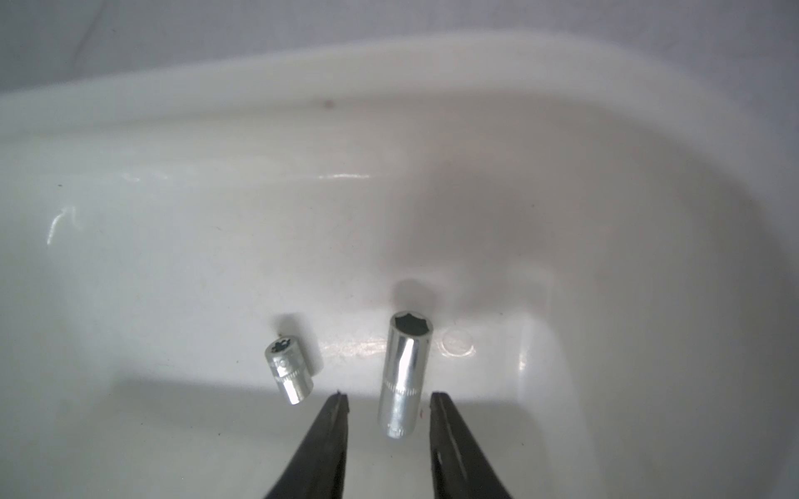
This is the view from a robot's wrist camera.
How far does the hand have to reach forward to get level with the long socket at <403, 376> (cm)? Answer in a sentence.
=> The long socket at <403, 376> is 1.2 cm ahead.
Q: how far are the fingertips from the short socket at <288, 371> (cm)? Tell me briefly.
=> approx 5.5 cm
Exercise: find the lateral displacement from the fingertips to the long socket at <403, 376>. [cm] Tell me briefly.
=> Roughly 0.4 cm right.
